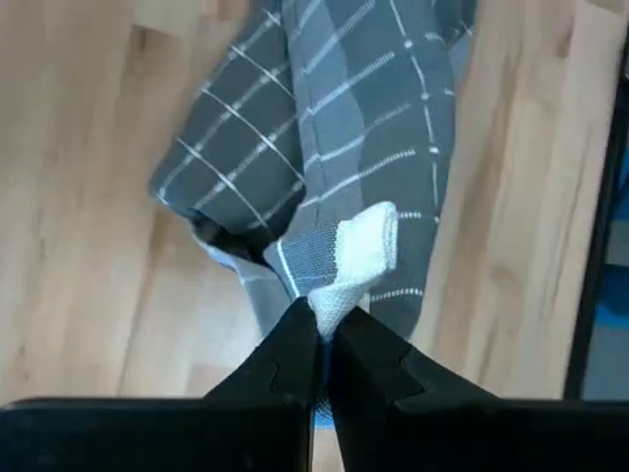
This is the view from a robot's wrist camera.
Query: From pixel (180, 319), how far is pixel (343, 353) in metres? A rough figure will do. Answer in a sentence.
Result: Taking depth into account, pixel (180, 319) and pixel (343, 353) are 0.24 meters apart.
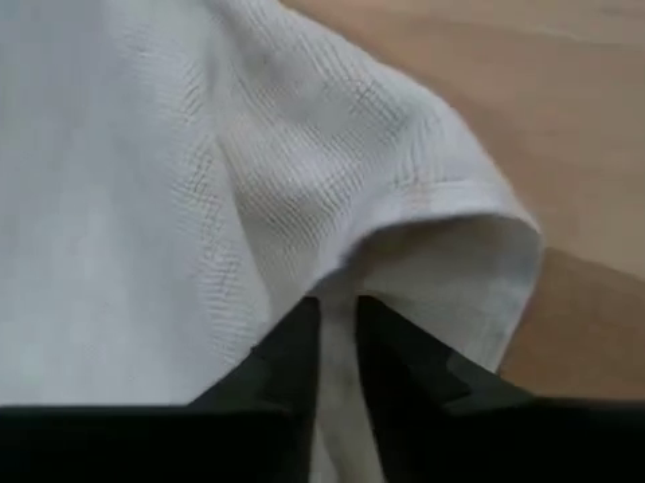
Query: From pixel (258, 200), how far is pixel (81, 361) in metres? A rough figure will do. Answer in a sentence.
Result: Taking depth into account, pixel (258, 200) and pixel (81, 361) are 0.10 meters apart.
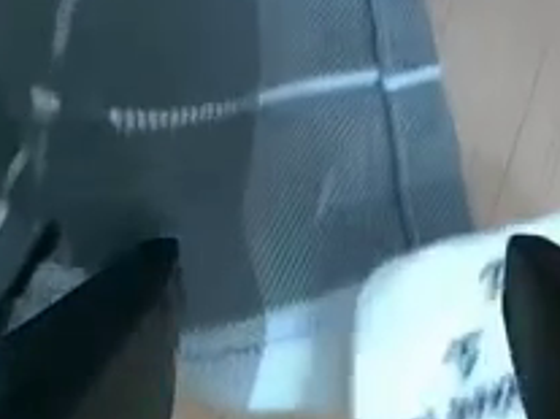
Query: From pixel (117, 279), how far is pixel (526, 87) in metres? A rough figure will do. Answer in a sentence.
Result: Taking depth into account, pixel (117, 279) and pixel (526, 87) are 0.10 meters apart.
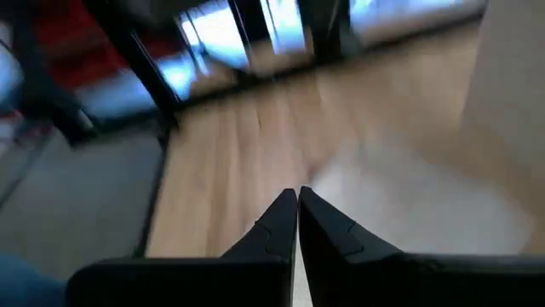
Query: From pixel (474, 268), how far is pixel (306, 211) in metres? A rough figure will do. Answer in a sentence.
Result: Taking depth into account, pixel (474, 268) and pixel (306, 211) are 0.05 meters apart.
